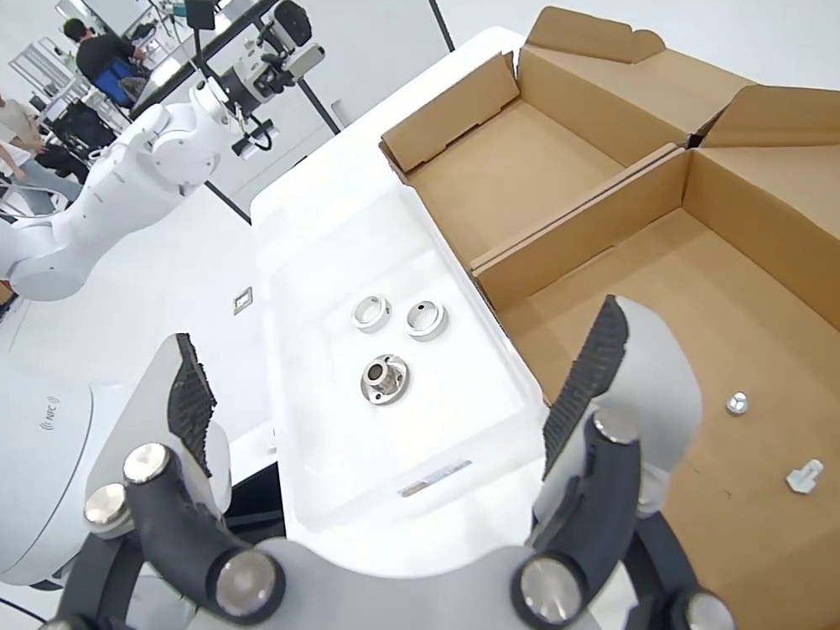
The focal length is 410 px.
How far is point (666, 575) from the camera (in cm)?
7.1
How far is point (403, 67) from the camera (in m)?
1.025
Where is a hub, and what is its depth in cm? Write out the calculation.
Location: (383, 377)
Edge pixels: (360, 380), (408, 380)
Apparent size = 408 - 360 = 48 px
Real size ≈ 4.9 cm
Depth = focal length · real size / apparent size = 410 · 4.9 / 48 = 41.9 cm
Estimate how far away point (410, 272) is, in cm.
50.2
